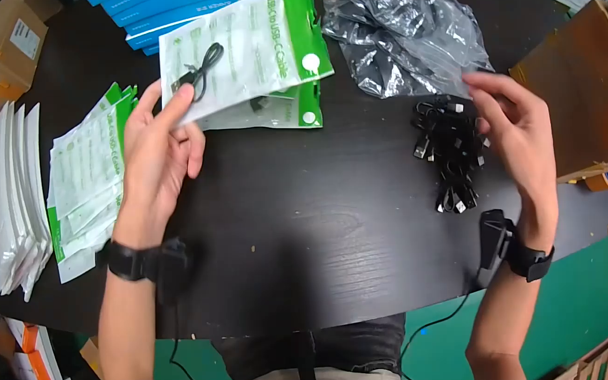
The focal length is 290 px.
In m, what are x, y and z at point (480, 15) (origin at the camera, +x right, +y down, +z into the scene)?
(1.550, -1.640, 1.902)

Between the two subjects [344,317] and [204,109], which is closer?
[204,109]

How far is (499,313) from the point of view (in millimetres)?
257

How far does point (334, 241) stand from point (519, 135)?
23.2 cm

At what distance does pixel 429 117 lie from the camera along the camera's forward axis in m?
0.361

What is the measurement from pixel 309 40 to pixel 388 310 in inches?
12.30

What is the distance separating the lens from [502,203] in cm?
34.6

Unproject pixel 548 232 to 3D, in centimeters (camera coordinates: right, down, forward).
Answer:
(23.2, 3.9, 19.8)

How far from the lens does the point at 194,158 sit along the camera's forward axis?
24.9 centimetres

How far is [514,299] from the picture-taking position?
0.241m

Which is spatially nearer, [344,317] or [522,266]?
[522,266]

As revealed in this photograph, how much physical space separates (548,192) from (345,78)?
293mm

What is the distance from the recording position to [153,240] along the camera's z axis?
0.803 feet

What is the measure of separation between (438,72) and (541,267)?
0.287m

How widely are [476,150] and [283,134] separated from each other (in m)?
0.269

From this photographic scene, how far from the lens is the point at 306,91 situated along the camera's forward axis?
36.3 cm

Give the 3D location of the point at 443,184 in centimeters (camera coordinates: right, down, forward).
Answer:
(18.2, -0.9, 34.6)

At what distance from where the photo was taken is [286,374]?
389mm

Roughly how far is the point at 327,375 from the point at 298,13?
1.545 feet

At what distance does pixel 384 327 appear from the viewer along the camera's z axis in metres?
0.458
